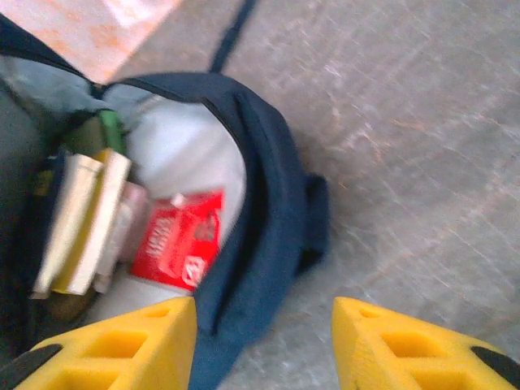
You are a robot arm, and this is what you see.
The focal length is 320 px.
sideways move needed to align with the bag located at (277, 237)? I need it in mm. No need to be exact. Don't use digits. Seven millimetres right
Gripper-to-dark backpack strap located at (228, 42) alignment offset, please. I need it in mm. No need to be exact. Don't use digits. Forty-one millimetres left, then sixty-eight millimetres up
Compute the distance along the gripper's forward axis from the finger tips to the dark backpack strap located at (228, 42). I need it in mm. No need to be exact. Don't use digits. Three hundred forty millimetres
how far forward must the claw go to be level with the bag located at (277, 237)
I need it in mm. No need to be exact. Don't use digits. Sixty-seven millimetres
